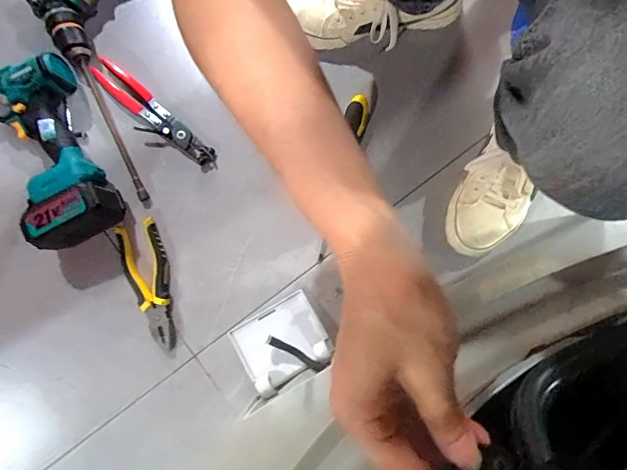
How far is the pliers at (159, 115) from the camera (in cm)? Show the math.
Edge pixels: (90, 64), (207, 172)
Physical size parallel to the image plane: about 22.3 cm
Apparent size = sqrt((207 - 90)^2 + (172 - 64)^2) = 159 px
Focal length: about 390 px
Depth = focal length * physical size / apparent size = 390 * 22.3 / 159 = 54.7 cm
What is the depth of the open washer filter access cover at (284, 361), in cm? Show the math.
Edge pixels: (301, 290), (243, 417)
Physical size parallel to the image plane: about 19.1 cm
Apparent size = sqrt((301 - 243)^2 + (417 - 290)^2) = 140 px
Depth = focal length * physical size / apparent size = 390 * 19.1 / 140 = 53.2 cm
